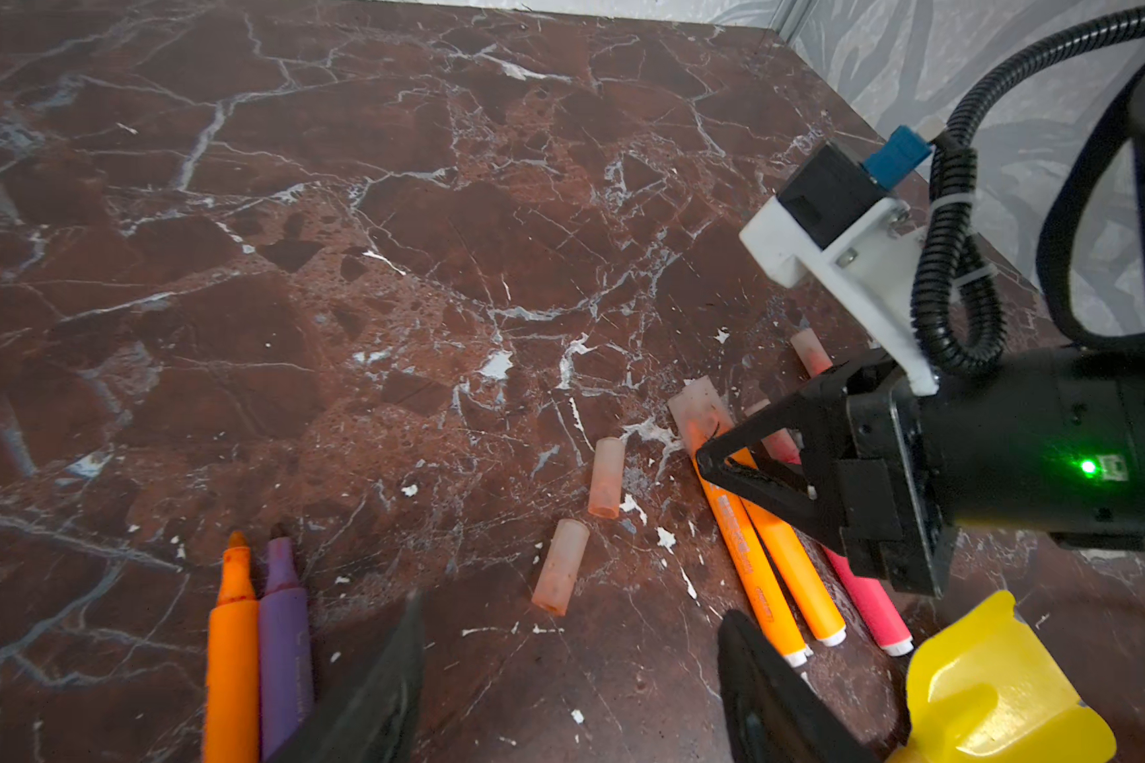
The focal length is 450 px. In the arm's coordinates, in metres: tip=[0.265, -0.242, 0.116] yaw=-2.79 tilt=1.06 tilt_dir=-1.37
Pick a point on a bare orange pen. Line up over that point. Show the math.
Bare orange pen: at (232, 727)
Spot straight below the gripper: (499, 666)
Gap right in the image: about -0.087 m
Gap up in the image: about -0.016 m
Image right, in the arm's axes = (cos(yaw), sin(yaw)) = (cos(-2.79), sin(-2.79)) = (-0.939, -0.344)
Image up, in the arm's axes = (-sin(yaw), cos(yaw)) = (0.344, -0.939)
Move = gap right * image right + gap up * image up = -0.087 * (-0.939, -0.344) + (-0.016) * (0.344, -0.939) = (0.076, 0.045) m
New position = tip + move = (0.265, -0.242) + (0.076, 0.045) = (0.341, -0.197) m
Length of the move = sqrt(0.076^2 + 0.045^2) = 0.088 m
Lined up to begin with (within 0.02 m)? 0.088 >= 0.02, so no
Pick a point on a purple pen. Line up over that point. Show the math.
Purple pen: at (285, 614)
Spot straight below the gripper: (499, 666)
Gap right in the image: about -0.081 m
Gap up in the image: about 0.015 m
Image right, in the arm's axes = (cos(yaw), sin(yaw)) = (cos(-2.79), sin(-2.79)) = (-0.939, -0.344)
Image up, in the arm's axes = (-sin(yaw), cos(yaw)) = (0.344, -0.939)
Move = gap right * image right + gap up * image up = -0.081 * (-0.939, -0.344) + 0.015 * (0.344, -0.939) = (0.081, 0.014) m
New position = tip + move = (0.265, -0.242) + (0.081, 0.014) = (0.346, -0.228) m
Length of the move = sqrt(0.081^2 + 0.014^2) = 0.082 m
Lined up to begin with (within 0.02 m)? 0.082 >= 0.02, so no
